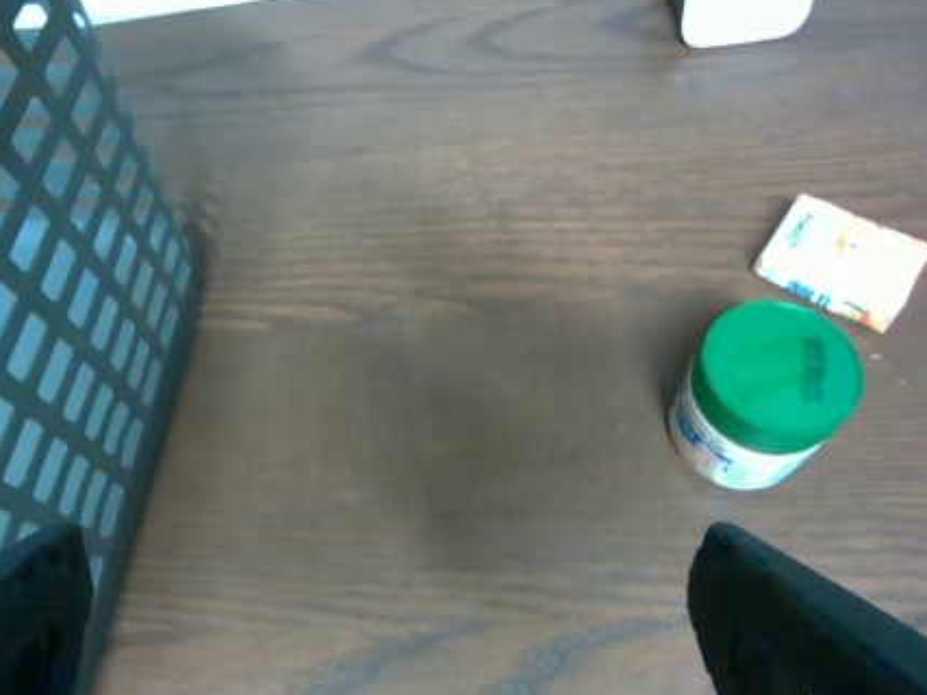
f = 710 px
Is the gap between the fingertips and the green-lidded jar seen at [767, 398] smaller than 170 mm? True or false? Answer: false
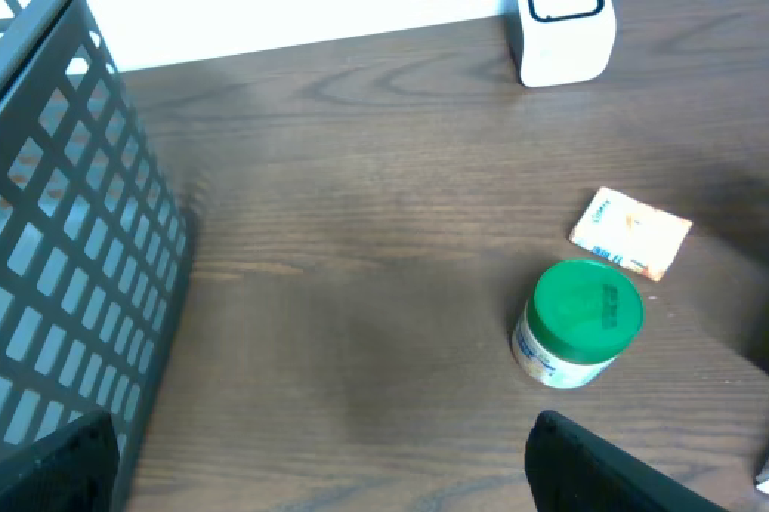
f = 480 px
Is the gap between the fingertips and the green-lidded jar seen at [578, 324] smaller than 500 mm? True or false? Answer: true
